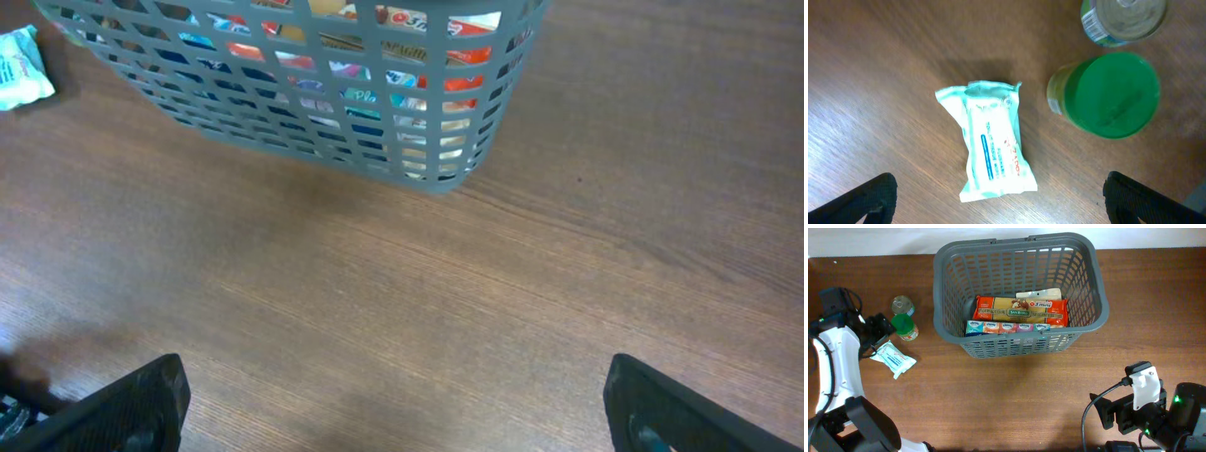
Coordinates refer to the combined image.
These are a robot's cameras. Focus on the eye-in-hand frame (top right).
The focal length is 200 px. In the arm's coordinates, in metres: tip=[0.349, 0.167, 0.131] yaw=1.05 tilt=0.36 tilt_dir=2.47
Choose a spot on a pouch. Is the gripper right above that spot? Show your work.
Pouch: pixel (993, 140)
Going straight down, the gripper lands at: (1000, 135)
Error right in the image ≈ -0.006 m
Error up in the image ≈ -0.005 m
Image right, in the arm's axes = (cos(yaw), sin(yaw)) = (cos(1.05), sin(1.05)) = (0.498, 0.867)
Image up, in the arm's axes = (-sin(yaw), cos(yaw)) = (-0.867, 0.498)
Move = error right × image right + error up × image up = -0.006 × (0.498, 0.867) + (-0.005) × (-0.867, 0.498) = (0.001, -0.008) m
New position = tip + move = (0.349, 0.167) + (0.001, -0.008) = (0.350, 0.159) m
Distance to move = √(0.001² + (-0.008)²) = 0.008 m
Lined up (within 0.02 m)? 0.008 < 0.02, so yes
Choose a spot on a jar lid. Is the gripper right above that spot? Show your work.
Jar lid: pixel (1113, 93)
Going straight down, the gripper lands at: (1000, 135)
Error right in the image ≈ 0.084 m
Error up in the image ≈ 0.043 m
Image right, in the arm's axes = (cos(yaw), sin(yaw)) = (cos(1.05), sin(1.05)) = (0.498, 0.867)
Image up, in the arm's axes = (-sin(yaw), cos(yaw)) = (-0.867, 0.498)
Move = error right × image right + error up × image up = 0.084 × (0.498, 0.867) + 0.043 × (-0.867, 0.498) = (0.005, 0.094) m
New position = tip + move = (0.349, 0.167) + (0.005, 0.094) = (0.354, 0.261) m
Distance to move = √(0.005² + 0.094²) = 0.094 m
Lined up (within 0.02 m)? 0.094 ≥ 0.02, so no
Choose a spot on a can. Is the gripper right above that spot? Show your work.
Can: pixel (1122, 18)
Going straight down, the gripper lands at: (1000, 135)
Error right in the image ≈ 0.118 m
Error up in the image ≈ 0.116 m
Image right, in the arm's axes = (cos(yaw), sin(yaw)) = (cos(1.05), sin(1.05)) = (0.498, 0.867)
Image up, in the arm's axes = (-sin(yaw), cos(yaw)) = (-0.867, 0.498)
Move = error right × image right + error up × image up = 0.118 × (0.498, 0.867) + 0.116 × (-0.867, 0.498) = (-0.042, 0.160) m
New position = tip + move = (0.349, 0.167) + (-0.042, 0.160) = (0.307, 0.327) m
Distance to move = √((-0.042)² + 0.160²) = 0.165 m
Lined up (within 0.02 m)? 0.165 ≥ 0.02, so no
